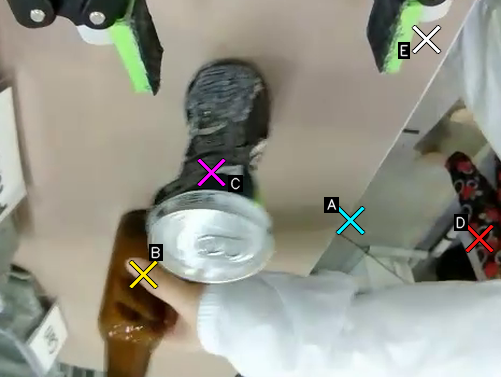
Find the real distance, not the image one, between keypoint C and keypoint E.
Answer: Looks like 17.1 cm.
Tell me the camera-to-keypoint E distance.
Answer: Close to 22.7 cm.
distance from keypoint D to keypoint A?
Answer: Around 70.1 cm, point to point.
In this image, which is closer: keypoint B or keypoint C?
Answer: Keypoint C is nearer.
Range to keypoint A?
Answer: It's 170.2 cm away.
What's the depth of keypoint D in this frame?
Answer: 104.8 cm, roughly.
